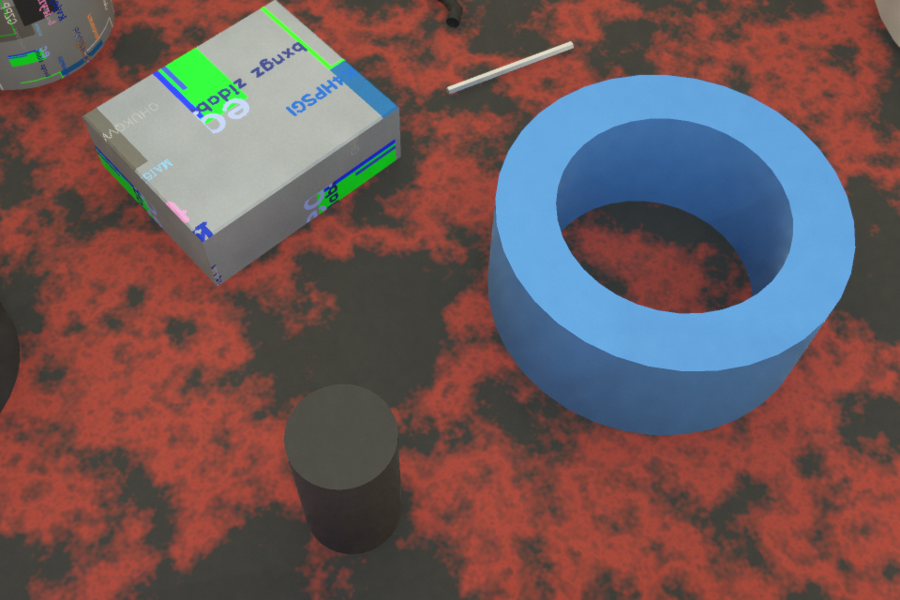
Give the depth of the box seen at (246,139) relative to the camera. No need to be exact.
37 cm from the camera.
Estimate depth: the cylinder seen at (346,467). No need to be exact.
28 cm, roughly.
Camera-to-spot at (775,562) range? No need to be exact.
Looks like 33 cm.
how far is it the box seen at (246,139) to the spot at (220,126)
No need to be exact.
Straight line: 1 cm.
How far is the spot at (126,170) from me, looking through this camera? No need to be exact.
It's roughly 37 cm from the lens.
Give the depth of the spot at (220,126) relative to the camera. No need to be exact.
Depth: 37 cm.
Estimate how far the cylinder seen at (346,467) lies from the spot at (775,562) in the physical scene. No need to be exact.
About 14 cm.
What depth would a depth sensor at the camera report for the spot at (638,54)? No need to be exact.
Somewhere near 44 cm.
